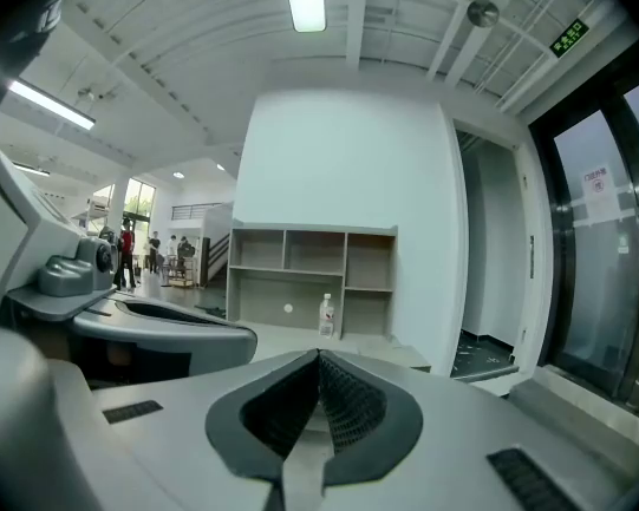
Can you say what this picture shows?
It shows a bright indoor space seen past a grey and black gripper, with a shelved desk against a white wall and a few people in the background.
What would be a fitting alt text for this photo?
A wide-angle view over a robot gripper facing a grey desk with shelves and a bottle.
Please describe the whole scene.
A gripper with dark, textured fingers fills the foreground, and another piece of grey robotic equipment is on the left. Ahead is a desk with open compartments and a clear bottle, set against a plain white wall. An open doorway and a dark-framed glass door are on the right, while several people stand far off on the left under a white ceiling with strip lights.
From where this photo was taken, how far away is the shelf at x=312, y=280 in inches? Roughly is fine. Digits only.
38
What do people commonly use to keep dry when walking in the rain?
An umbrella
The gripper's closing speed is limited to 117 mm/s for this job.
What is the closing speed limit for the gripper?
117 mm/s
